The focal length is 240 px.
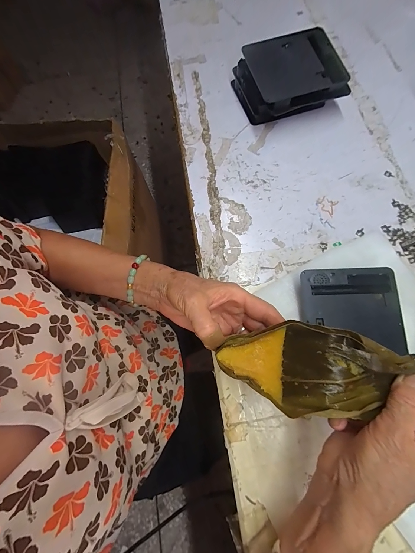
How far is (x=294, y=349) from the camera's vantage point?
0.216m

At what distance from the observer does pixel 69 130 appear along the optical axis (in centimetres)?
65.4

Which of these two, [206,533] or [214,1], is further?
[206,533]

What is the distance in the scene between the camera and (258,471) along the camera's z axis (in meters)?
0.252

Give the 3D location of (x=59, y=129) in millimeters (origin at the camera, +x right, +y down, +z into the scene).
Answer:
(-397, -394, 649)

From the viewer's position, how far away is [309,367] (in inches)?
8.08

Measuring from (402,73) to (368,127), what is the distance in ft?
0.500

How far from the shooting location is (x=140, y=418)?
285 mm

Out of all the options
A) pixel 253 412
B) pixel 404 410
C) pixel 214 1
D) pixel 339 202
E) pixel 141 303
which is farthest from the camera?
pixel 214 1

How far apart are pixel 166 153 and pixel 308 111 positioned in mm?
1144

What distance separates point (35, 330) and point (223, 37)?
60.7 centimetres

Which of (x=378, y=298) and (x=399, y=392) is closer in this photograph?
(x=399, y=392)

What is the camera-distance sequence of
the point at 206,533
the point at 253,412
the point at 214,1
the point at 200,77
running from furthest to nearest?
1. the point at 206,533
2. the point at 214,1
3. the point at 200,77
4. the point at 253,412

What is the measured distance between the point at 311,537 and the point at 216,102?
1.829ft

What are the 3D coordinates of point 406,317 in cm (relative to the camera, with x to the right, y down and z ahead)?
(23.3, 4.8, 28.3)

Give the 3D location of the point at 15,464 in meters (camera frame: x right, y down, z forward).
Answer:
(-0.124, 0.121, 0.156)

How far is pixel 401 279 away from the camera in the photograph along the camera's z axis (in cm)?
30.4

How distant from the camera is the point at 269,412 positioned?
0.268m

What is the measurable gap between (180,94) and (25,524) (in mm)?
551

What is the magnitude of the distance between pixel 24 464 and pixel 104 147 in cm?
75.9

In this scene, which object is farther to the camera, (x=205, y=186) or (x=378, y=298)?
(x=205, y=186)

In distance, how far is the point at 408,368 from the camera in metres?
0.194

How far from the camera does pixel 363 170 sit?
1.200ft
